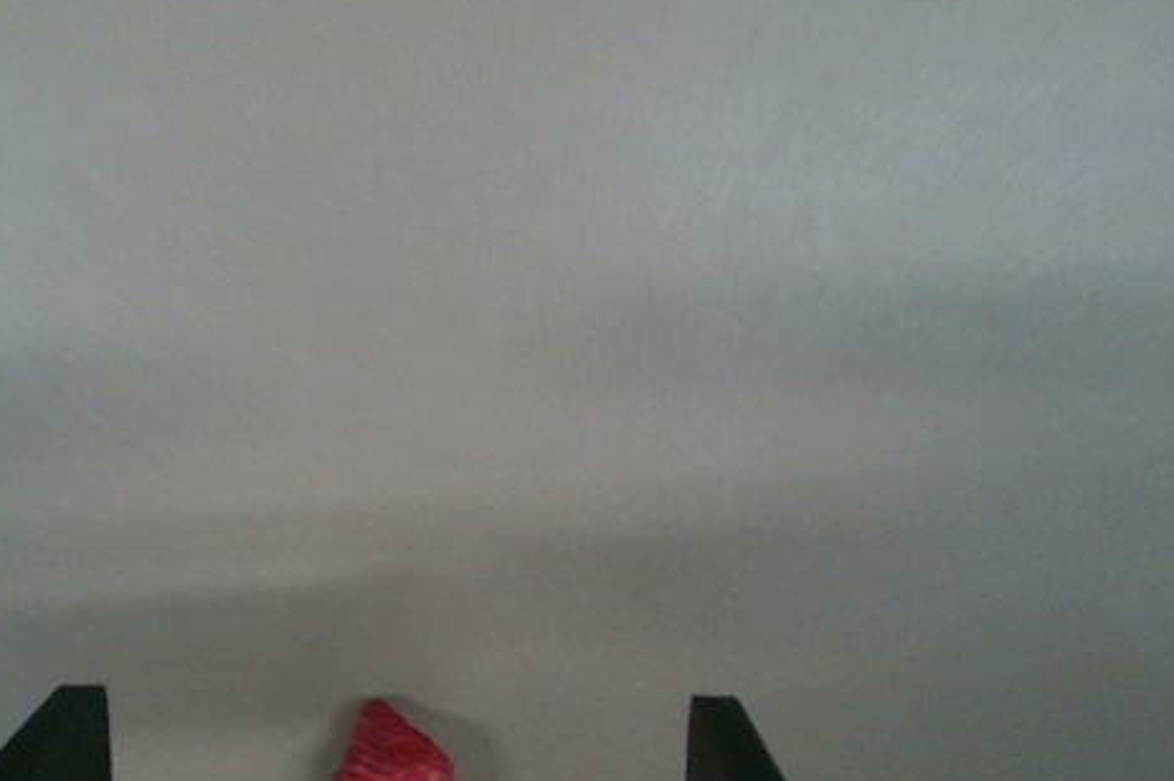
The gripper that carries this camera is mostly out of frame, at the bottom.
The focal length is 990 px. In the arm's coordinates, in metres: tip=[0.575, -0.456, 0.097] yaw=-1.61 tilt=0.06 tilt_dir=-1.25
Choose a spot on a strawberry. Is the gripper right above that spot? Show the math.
Strawberry: pixel (394, 779)
Where the gripper would land: (401, 586)
Error right in the image ~ -0.002 m
Error up in the image ~ -0.044 m
Image right, in the arm's axes = (cos(yaw), sin(yaw)) = (cos(-1.61), sin(-1.61)) = (-0.039, -0.999)
Image up, in the arm's axes = (-sin(yaw), cos(yaw)) = (0.999, -0.039)
Move = error right * image right + error up * image up = -0.002 * (-0.039, -0.999) + (-0.044) * (0.999, -0.039) = (-0.044, 0.004) m
Goal = tip + move = (0.575, -0.456) + (-0.044, 0.004) = (0.531, -0.452) m
Length of the move = sqrt((-0.044)**2 + 0.004**2) = 0.044 m
Lined up (within 0.02 m)? 0.044 >= 0.02, so no
